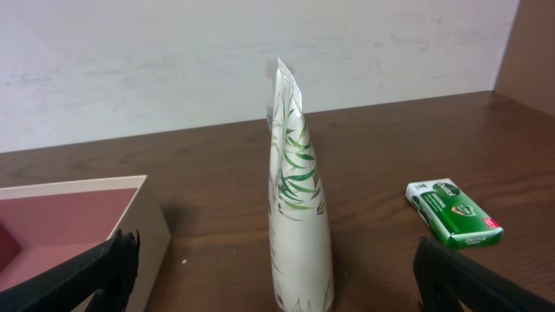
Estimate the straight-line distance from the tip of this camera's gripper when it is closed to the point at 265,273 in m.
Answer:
0.206

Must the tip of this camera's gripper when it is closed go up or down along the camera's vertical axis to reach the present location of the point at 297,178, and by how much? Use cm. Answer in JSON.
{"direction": "up", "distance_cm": 2.1}

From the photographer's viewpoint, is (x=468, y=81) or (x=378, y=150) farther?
(x=468, y=81)

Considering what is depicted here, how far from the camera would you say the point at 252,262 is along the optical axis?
296mm

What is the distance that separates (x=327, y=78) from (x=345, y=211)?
1.040 ft

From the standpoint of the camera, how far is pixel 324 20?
51.3cm

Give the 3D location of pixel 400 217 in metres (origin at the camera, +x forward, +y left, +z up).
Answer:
(0.328, -0.146, -0.074)

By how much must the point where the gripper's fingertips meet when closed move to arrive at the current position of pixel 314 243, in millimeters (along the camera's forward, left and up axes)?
(88, -26, -23)

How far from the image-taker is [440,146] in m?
0.451

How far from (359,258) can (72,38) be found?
584 millimetres

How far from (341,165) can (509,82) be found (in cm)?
43.8

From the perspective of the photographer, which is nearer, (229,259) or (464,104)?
(229,259)

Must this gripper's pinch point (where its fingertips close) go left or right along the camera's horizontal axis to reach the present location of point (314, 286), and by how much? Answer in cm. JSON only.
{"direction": "right", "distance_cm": 2.8}

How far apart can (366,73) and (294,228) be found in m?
0.481

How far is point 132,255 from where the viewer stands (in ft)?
0.306

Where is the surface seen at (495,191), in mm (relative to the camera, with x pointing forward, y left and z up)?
(348, -276, -46)

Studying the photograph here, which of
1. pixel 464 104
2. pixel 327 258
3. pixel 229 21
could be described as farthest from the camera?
pixel 464 104

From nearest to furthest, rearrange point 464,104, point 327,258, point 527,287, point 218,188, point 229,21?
point 327,258
point 527,287
point 218,188
point 229,21
point 464,104

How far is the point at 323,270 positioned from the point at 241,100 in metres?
0.438

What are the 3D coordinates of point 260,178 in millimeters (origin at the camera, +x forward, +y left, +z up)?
(424, 22, -35)

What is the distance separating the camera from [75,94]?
1.786 ft

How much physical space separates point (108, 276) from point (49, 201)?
0.946 feet

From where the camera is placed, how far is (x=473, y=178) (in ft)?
1.226

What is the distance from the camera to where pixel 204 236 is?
33.5cm

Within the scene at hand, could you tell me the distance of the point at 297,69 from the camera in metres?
0.556

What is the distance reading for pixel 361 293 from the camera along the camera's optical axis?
0.254m
